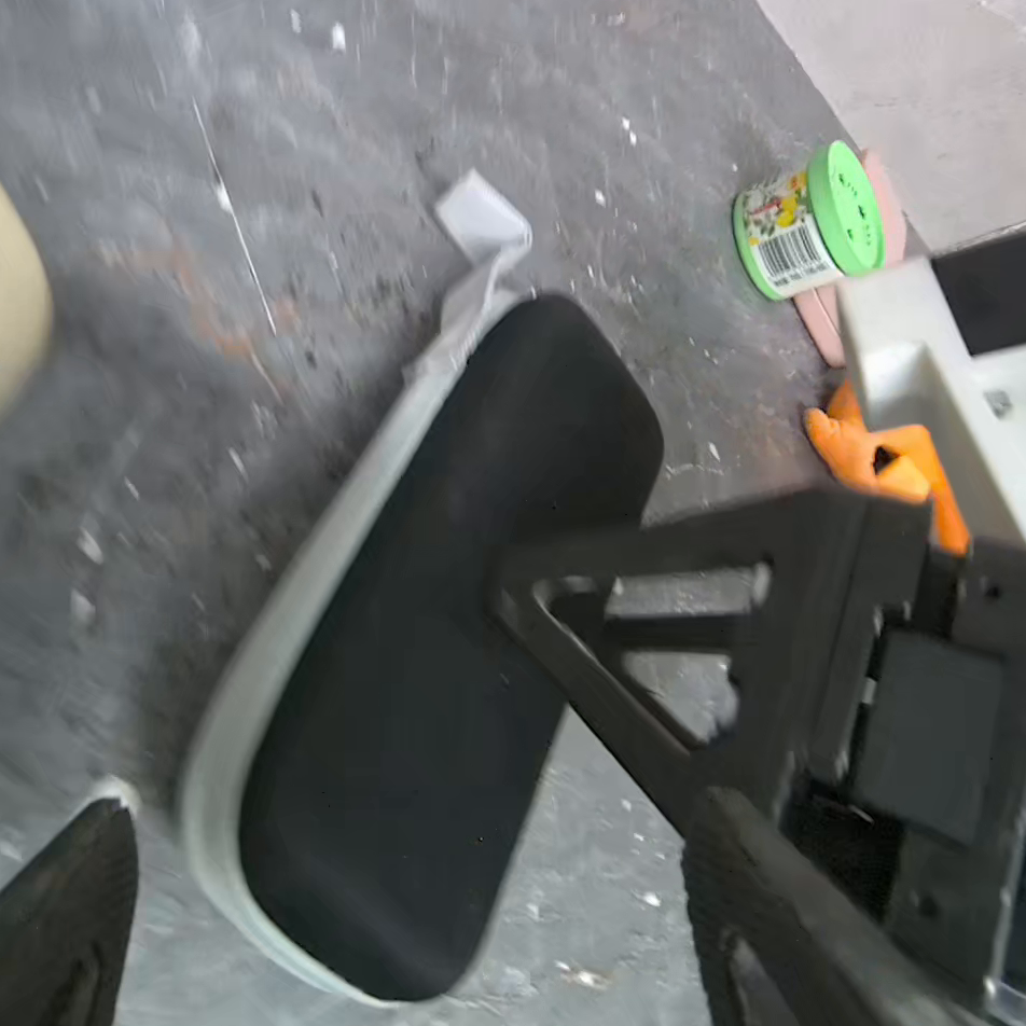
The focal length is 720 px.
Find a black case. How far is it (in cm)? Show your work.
Pixel: (388, 605)
Edge pixels: (289, 971), (543, 294)
Size in the image = √((543 − 289)² + (971 − 294)²) = 723 px
Actual size ≈ 16.8 cm
Depth = focal length × actual size / size in the image = 720 × 16.8 / 723 = 16.7 cm
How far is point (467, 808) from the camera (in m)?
0.17
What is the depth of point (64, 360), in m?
0.16
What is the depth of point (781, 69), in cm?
50.7
